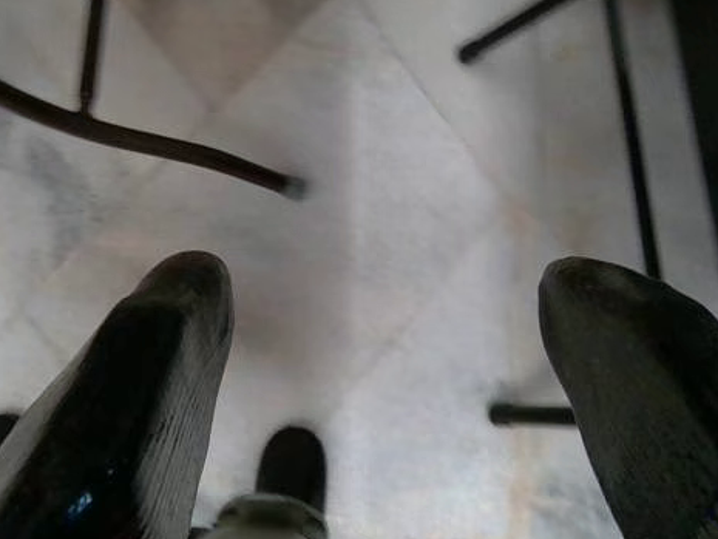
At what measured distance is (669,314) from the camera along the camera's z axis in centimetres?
7.6

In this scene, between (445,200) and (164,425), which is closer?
(164,425)

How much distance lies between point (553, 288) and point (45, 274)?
66.9 centimetres

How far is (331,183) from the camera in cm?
69.4

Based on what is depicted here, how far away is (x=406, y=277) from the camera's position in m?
0.680

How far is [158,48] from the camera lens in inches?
29.02

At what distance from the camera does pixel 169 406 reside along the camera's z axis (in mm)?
66

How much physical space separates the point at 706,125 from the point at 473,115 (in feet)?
1.405

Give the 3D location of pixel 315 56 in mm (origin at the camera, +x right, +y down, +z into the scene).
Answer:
(-52, -256, 731)

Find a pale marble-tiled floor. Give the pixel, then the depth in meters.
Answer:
(360, 96), 0.720 meters

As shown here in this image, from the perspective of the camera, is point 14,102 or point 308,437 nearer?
point 14,102

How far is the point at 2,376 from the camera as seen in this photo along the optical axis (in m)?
0.637

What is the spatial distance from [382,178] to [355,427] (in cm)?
26.9

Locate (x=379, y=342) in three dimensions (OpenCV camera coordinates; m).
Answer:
(0.021, 0.075, 0.667)

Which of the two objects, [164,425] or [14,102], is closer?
[164,425]

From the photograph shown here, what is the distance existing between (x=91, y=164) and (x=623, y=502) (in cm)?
70.3

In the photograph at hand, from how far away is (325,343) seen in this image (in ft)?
2.176

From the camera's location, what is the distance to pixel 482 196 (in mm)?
703
